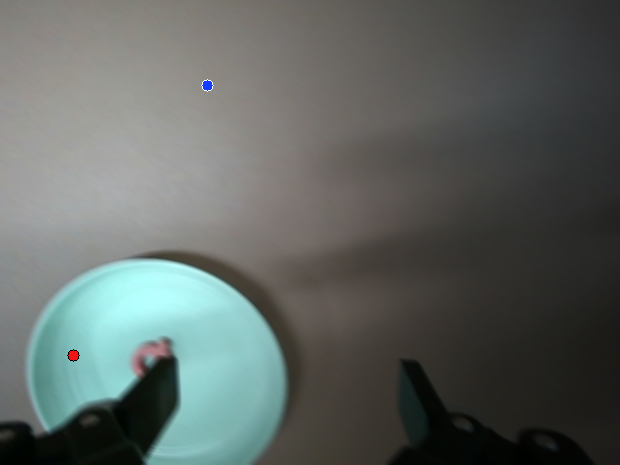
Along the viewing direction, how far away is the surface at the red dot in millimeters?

It's about 305 mm away.

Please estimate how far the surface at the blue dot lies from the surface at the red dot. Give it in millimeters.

Estimated: 242 mm.

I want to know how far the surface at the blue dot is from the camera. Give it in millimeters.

Depth: 279 mm.

